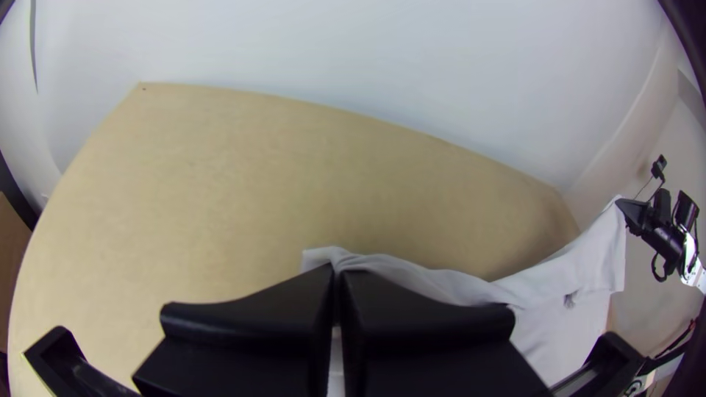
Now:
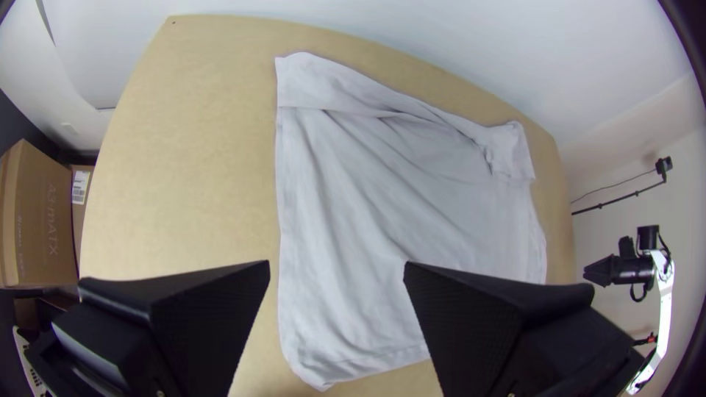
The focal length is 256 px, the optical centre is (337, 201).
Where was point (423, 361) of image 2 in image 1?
out of view
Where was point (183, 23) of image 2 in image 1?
[153, 90]
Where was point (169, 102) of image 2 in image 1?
[120, 174]
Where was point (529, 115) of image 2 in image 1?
[532, 174]
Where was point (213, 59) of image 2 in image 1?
[178, 128]
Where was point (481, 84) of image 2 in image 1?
[482, 151]
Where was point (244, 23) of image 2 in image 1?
[218, 93]
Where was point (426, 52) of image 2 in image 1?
[423, 122]
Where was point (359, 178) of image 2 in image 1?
hidden
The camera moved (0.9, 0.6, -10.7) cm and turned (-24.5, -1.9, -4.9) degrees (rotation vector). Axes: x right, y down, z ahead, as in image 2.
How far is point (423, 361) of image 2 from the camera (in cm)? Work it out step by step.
Match in image 1: out of view, so can't triangulate
Depth by eye ≈ 31.6 cm
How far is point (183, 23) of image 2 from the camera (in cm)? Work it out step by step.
Match in image 1: (153, 90)
Lens distortion: too large to triangulate
Depth by eye ≈ 32.1 cm
